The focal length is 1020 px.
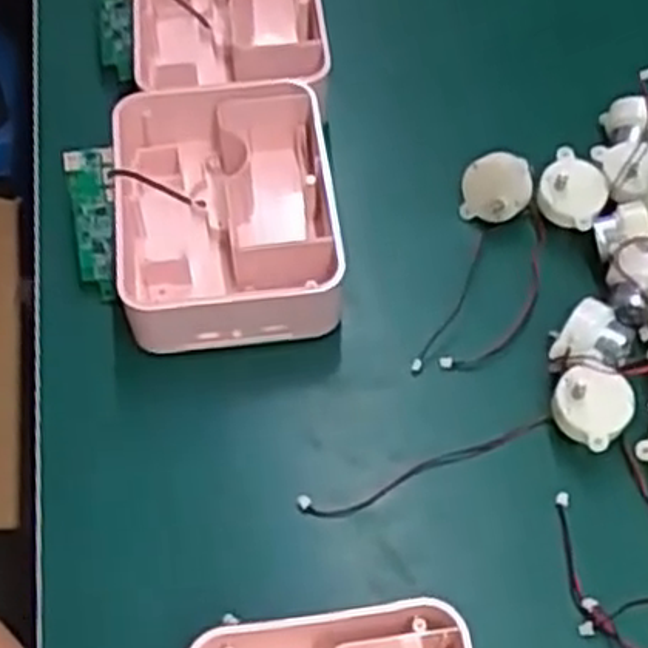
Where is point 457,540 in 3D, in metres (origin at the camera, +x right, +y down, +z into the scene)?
(0.055, 0.089, 0.421)

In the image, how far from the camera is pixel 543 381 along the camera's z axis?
0.455 m

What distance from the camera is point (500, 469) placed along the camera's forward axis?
0.437 metres

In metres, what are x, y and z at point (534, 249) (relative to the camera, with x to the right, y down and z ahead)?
(0.103, -0.037, 0.499)

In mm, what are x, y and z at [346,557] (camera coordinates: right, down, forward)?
(9, 96, 421)

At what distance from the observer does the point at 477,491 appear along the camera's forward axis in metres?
0.432

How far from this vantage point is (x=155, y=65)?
0.538 m

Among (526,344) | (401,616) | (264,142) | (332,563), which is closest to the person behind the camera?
(401,616)

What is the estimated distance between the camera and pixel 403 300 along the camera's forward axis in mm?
488

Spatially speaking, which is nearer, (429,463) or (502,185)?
(429,463)

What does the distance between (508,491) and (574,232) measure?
0.137 m

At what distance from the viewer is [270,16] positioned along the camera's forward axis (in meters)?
0.586

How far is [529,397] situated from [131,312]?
0.583 feet

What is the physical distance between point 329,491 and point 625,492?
12.4cm

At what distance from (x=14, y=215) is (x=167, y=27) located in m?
0.428

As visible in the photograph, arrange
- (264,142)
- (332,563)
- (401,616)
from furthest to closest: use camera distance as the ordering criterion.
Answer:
(264,142) > (332,563) > (401,616)

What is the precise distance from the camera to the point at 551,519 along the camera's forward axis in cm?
42.4

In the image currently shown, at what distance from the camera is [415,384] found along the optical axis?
459 millimetres

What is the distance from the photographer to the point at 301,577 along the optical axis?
1.415 feet

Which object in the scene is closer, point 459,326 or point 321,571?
point 321,571

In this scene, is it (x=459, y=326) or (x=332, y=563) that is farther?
(x=459, y=326)

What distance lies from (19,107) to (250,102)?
0.859 meters

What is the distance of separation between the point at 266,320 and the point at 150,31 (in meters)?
0.195
